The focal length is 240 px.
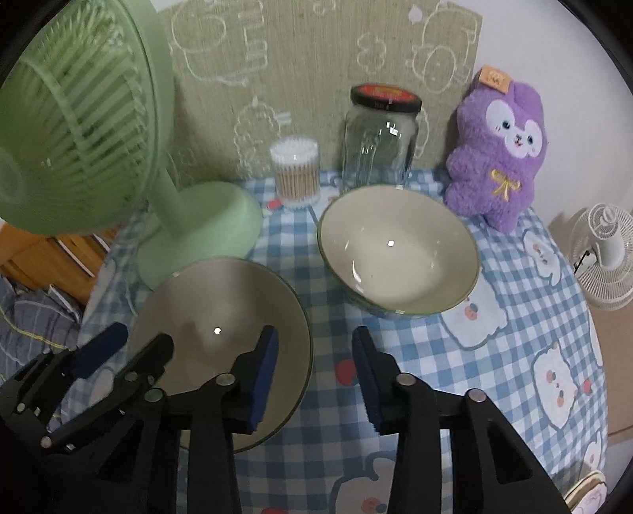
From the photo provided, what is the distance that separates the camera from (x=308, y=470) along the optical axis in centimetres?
13.6

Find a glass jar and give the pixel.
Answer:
(380, 135)

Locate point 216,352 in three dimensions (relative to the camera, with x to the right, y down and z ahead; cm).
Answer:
(-7.2, 5.9, 16.1)

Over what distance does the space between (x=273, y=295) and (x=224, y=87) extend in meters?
0.251

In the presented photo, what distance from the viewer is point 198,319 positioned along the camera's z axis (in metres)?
0.163

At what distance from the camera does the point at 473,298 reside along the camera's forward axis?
208mm

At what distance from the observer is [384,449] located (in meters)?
0.143

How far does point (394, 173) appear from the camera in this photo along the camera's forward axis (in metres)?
0.227

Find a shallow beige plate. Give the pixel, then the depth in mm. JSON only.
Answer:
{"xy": [222, 301], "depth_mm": 165}

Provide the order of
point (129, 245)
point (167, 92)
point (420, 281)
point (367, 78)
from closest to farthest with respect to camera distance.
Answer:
point (167, 92) → point (420, 281) → point (367, 78) → point (129, 245)

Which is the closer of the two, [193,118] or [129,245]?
[193,118]

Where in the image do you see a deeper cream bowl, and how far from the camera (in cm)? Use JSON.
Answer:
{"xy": [396, 253], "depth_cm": 20.8}

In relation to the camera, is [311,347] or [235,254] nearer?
[311,347]

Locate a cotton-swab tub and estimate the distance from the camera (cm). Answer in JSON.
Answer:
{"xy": [295, 174], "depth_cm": 24.5}

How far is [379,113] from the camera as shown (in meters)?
0.178

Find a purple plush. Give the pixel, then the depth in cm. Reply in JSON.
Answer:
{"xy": [499, 150], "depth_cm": 19.4}

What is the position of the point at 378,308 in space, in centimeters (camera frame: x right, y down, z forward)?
(3.8, 2.2, 14.1)

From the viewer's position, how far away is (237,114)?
244 mm

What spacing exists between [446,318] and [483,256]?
98 millimetres

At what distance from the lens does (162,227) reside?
0.821 feet

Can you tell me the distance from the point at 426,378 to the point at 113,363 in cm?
30.3
